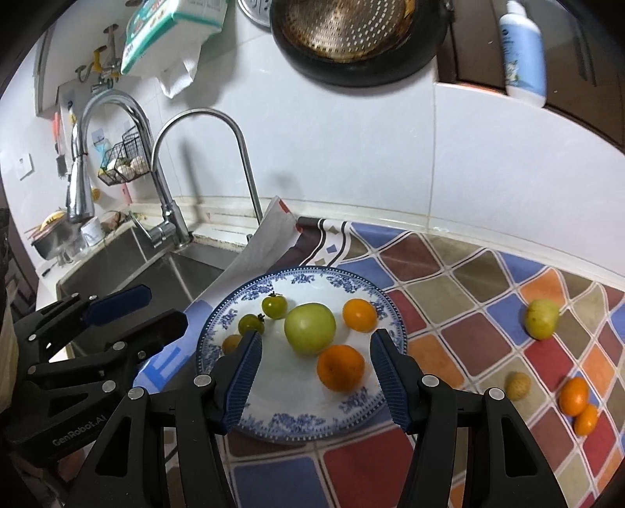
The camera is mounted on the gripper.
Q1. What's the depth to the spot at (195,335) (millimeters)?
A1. It's 258 mm away.

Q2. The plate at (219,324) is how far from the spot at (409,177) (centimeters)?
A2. I'd say 29.8 cm.

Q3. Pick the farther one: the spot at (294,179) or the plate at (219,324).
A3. the spot at (294,179)

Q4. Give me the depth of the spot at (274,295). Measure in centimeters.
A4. That's 26.5 cm.

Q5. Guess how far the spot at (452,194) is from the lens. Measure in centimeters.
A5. 26.7 cm.

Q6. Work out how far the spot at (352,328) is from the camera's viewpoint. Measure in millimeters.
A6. 236 mm.

